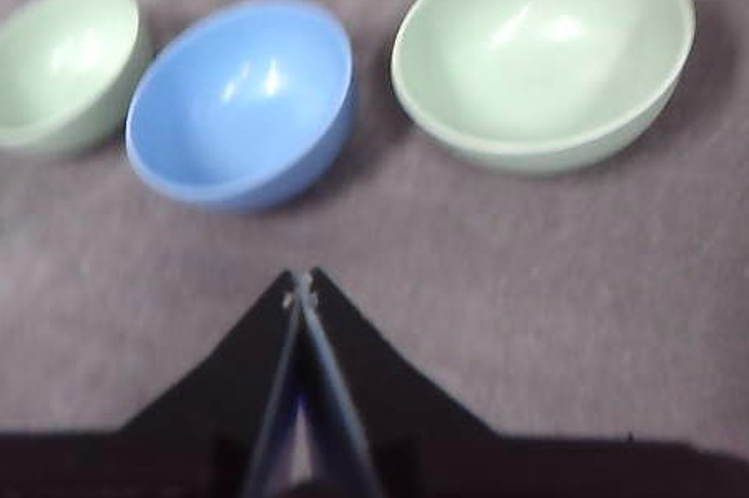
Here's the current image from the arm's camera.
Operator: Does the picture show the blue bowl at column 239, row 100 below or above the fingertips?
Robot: The blue bowl at column 239, row 100 appears above the fingertips in the picture.
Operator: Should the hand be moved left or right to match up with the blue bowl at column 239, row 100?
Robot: I'd say left.
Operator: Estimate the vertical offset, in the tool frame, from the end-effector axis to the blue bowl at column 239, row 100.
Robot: Move 7.1 cm down.
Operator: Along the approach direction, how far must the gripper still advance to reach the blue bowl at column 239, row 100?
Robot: About 34.3 cm, forward only.
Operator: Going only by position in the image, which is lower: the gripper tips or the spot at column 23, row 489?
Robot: The spot at column 23, row 489 is lower in the image.
